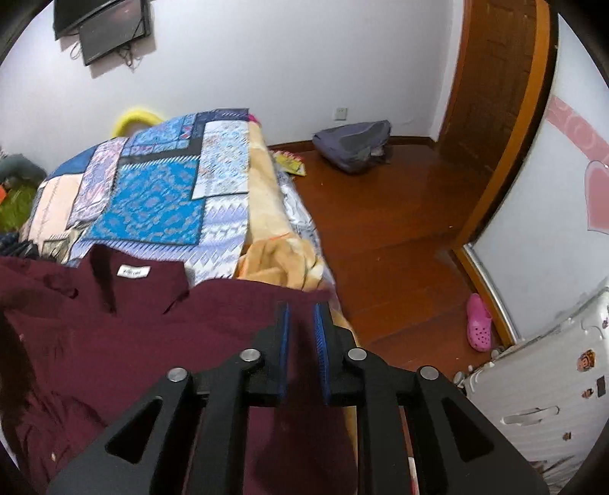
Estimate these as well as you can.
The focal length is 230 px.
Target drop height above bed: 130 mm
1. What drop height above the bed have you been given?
The drop height I've been given is 130 mm above the bed.
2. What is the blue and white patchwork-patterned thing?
A bed covering
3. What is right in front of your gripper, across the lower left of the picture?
It's a piece of maroon clothing with a collar, probably a shirt.
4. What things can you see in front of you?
I can see a maroon garment, a bed with a patchwork cover, a grey bag on the floor, a pink shoe, a wooden door and a white surface with small stickers.
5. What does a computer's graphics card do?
It processes and renders the images that are shown on the screen.
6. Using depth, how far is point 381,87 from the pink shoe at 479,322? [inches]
57.0 inches
